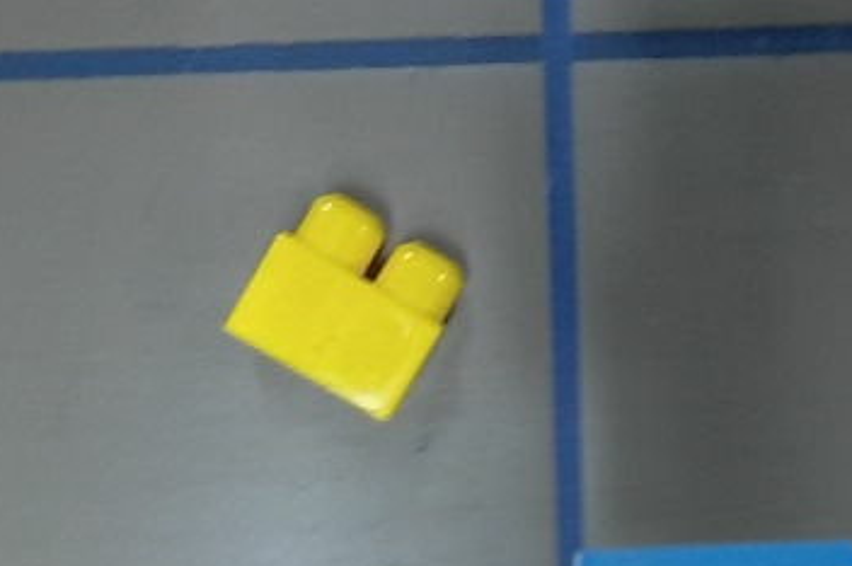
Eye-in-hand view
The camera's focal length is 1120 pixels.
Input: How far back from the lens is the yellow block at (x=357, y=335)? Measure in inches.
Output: 14.8 inches
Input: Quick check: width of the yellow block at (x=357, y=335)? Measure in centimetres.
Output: 6.2 centimetres
